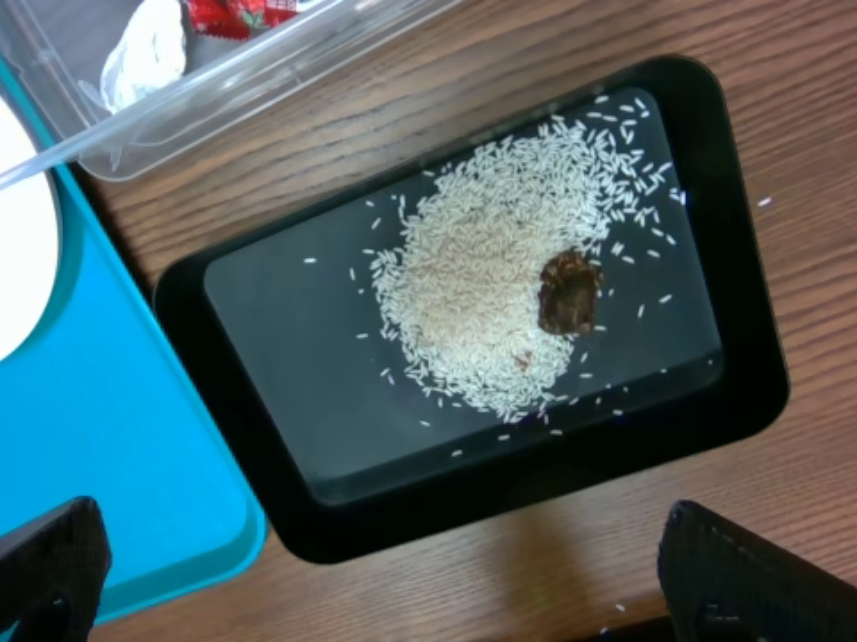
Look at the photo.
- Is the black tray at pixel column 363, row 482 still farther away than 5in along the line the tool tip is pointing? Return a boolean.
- true
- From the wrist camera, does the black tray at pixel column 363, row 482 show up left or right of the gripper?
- left
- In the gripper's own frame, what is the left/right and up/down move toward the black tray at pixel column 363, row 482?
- left: 0.5in / down: 6.5in
